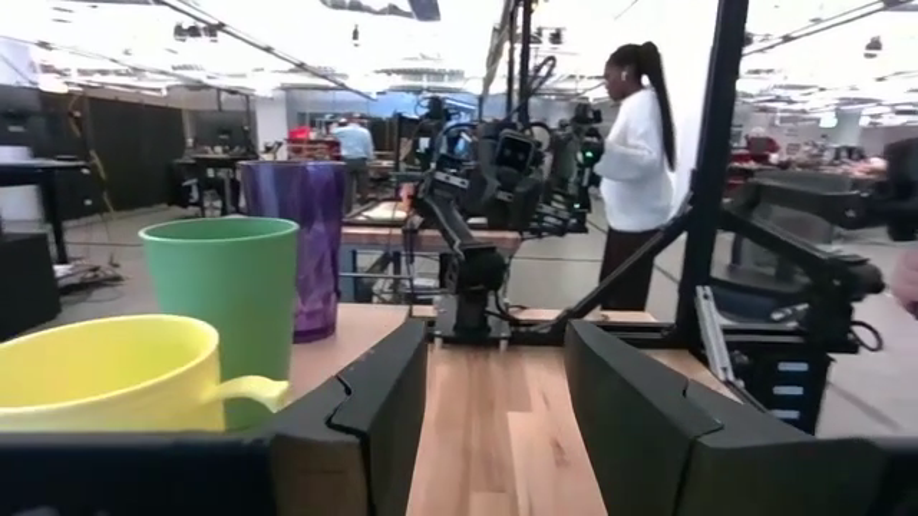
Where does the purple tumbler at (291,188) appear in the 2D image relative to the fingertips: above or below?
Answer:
The purple tumbler at (291,188) appears above the fingertips in the 2D image.
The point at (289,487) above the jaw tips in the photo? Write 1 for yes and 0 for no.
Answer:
0.
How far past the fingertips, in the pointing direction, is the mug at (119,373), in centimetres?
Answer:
8.5 centimetres in the pointing direction.
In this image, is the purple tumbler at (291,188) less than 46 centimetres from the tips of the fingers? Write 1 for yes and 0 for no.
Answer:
1
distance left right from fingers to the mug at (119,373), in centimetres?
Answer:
I'd say 16.9 centimetres left.
